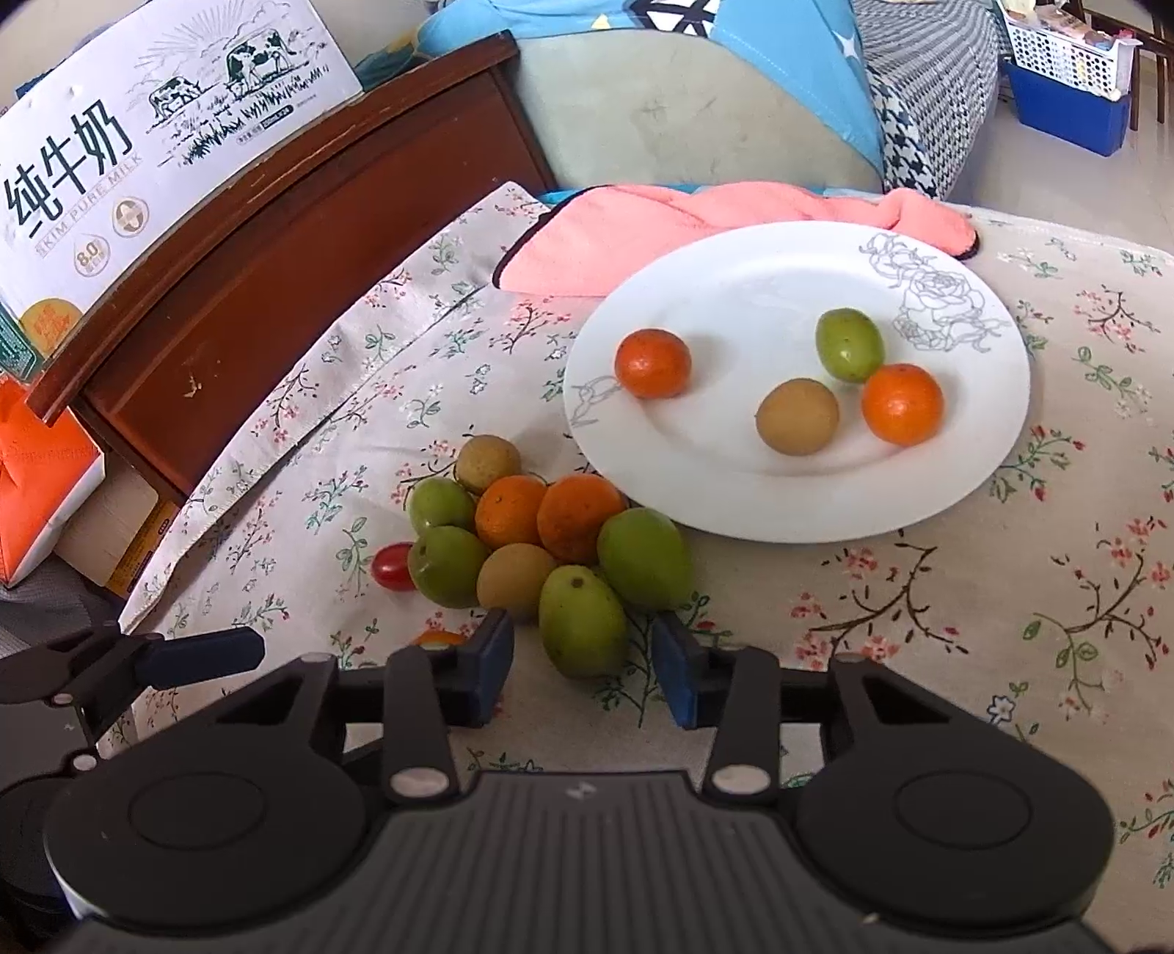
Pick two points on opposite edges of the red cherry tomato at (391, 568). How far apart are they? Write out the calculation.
Actual span: about 1.9 cm
Opposite edges: (390, 545), (393, 591)
Span in the image = sqrt((393 - 390)^2 + (591 - 545)^2) = 46 px
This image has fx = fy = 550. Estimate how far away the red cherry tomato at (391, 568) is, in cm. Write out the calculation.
Distance from the camera = focal length * actual span / span in the image = 550 * 1.9 / 46 = 22.7 cm
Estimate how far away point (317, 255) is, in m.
0.351
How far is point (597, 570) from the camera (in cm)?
18.6
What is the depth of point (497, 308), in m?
0.357
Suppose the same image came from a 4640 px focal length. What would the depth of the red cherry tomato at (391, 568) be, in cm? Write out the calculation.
Distance from the camera = focal length * actual span / span in the image = 4640 * 1.9 / 46 = 191.7 cm
